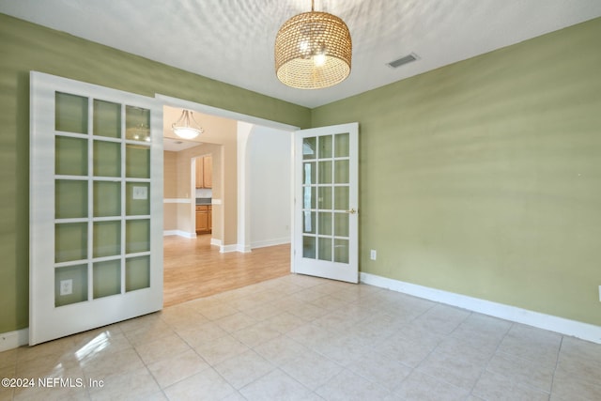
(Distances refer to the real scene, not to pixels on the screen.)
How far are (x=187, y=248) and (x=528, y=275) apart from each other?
583 centimetres

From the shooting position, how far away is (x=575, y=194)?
214 cm

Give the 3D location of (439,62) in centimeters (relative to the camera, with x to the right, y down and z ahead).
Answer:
(142, -140, 271)

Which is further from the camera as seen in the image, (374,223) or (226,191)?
(226,191)

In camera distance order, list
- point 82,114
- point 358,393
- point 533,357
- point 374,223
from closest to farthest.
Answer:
1. point 358,393
2. point 533,357
3. point 82,114
4. point 374,223

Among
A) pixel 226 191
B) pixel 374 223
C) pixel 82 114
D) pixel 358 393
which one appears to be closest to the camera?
pixel 358 393

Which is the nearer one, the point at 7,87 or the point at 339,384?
the point at 339,384

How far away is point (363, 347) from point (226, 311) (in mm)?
1362

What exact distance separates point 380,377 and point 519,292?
65.7 inches

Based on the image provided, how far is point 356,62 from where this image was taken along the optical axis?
8.87 ft

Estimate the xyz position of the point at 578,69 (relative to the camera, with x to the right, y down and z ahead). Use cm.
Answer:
(222, -105, 213)

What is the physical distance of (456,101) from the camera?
8.95ft

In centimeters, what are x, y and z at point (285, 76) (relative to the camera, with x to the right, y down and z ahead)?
(-10, -86, 186)

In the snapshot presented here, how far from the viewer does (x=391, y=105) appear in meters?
3.23

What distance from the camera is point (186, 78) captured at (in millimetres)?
2838

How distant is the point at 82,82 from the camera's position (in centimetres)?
221

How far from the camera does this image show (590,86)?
2086mm

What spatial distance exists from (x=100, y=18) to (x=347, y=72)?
1.94m

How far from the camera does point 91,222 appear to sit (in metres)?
2.27

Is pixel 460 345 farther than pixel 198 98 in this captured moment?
No

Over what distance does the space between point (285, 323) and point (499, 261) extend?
207 centimetres

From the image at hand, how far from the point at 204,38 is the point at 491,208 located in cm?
303

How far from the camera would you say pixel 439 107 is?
2.84m
